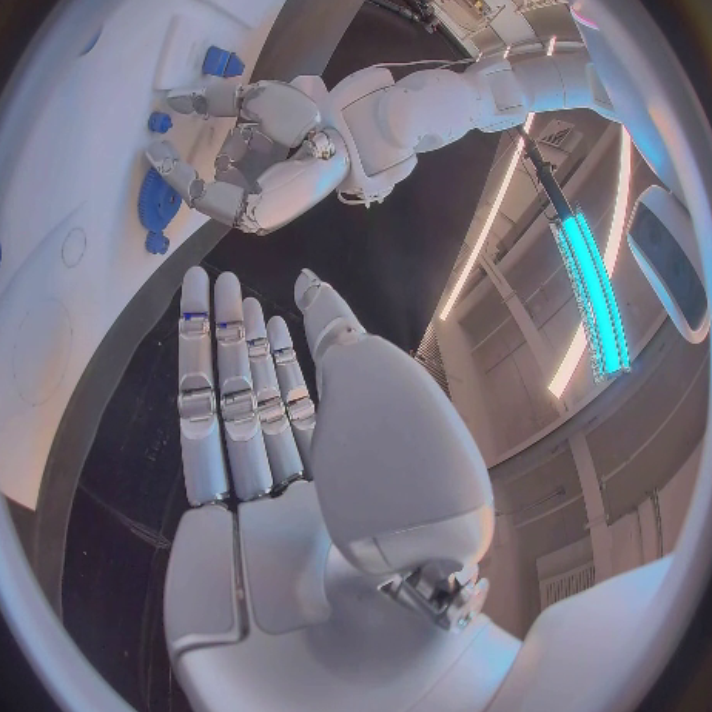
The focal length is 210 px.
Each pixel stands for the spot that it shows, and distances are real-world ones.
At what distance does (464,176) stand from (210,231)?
1.131m

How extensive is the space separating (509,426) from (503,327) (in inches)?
40.08

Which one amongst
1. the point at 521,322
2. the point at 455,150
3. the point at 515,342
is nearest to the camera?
the point at 455,150

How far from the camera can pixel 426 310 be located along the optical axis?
1.160 m

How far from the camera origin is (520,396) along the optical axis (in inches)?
77.75

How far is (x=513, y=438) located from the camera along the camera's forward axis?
74.03 inches

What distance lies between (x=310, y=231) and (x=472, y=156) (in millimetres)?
888

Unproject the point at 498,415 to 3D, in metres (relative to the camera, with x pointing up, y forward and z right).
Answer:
(-0.564, 2.105, 1.697)

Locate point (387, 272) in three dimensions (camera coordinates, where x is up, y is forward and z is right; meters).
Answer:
(0.331, 0.986, 0.158)

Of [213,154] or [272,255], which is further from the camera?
[272,255]

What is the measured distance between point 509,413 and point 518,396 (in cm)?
19.3

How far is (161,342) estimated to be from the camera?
0.553 m

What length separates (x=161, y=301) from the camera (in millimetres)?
200

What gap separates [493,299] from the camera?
238.6 cm

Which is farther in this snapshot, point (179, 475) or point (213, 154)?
point (179, 475)

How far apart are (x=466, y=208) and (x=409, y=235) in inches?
14.63

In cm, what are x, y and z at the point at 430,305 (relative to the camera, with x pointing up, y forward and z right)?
(23.2, 115.3, 43.7)

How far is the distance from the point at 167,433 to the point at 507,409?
288.3cm

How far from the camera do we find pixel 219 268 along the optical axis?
0.738 m

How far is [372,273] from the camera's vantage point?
3.175ft

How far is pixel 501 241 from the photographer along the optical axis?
230.9cm

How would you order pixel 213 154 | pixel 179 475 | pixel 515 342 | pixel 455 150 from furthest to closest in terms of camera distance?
pixel 515 342 → pixel 455 150 → pixel 179 475 → pixel 213 154

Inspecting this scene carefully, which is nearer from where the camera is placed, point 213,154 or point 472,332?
point 213,154
